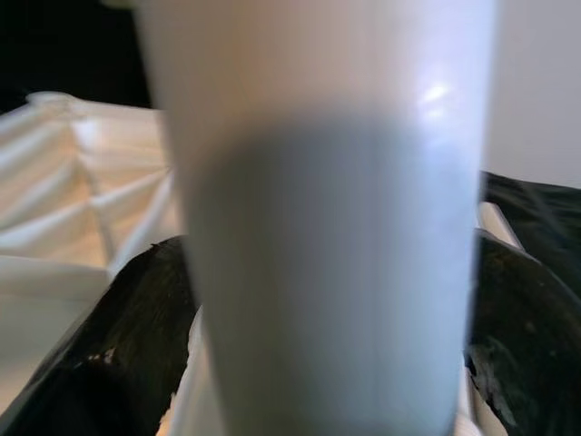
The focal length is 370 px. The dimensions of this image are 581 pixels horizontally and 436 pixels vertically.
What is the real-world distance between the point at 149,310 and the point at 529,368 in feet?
0.210

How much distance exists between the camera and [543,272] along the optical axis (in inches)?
2.48

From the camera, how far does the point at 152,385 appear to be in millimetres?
62

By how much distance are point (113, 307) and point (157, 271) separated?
10mm

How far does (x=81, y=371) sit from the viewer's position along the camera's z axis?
5.3 cm

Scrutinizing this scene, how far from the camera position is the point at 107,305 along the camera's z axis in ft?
0.202

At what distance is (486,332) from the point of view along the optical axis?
0.067m

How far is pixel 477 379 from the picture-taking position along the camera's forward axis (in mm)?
68

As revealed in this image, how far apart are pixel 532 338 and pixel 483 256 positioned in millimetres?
16

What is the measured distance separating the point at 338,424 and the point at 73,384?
1.57 inches

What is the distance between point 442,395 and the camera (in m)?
0.063

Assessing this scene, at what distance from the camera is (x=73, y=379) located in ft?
0.173

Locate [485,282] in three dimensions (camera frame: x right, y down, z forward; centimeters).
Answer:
(3.6, 1.3, 6.8)

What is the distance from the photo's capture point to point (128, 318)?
6.0 centimetres

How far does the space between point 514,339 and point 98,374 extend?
6.7 centimetres

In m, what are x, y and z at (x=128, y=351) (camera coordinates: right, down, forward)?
(-0.025, 0.021, 0.057)

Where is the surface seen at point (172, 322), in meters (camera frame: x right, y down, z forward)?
(-0.022, 0.020, 0.068)
